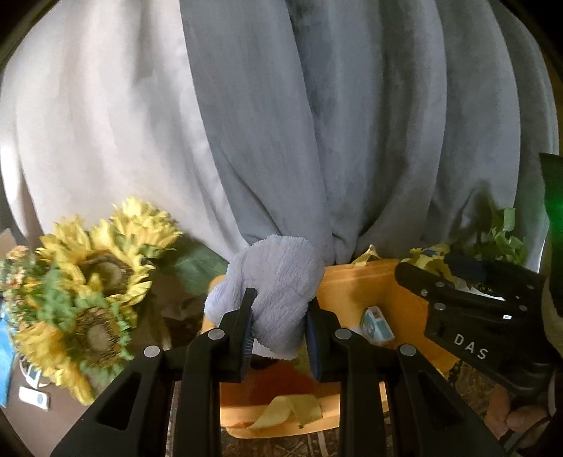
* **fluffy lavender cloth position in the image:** x=274, y=278
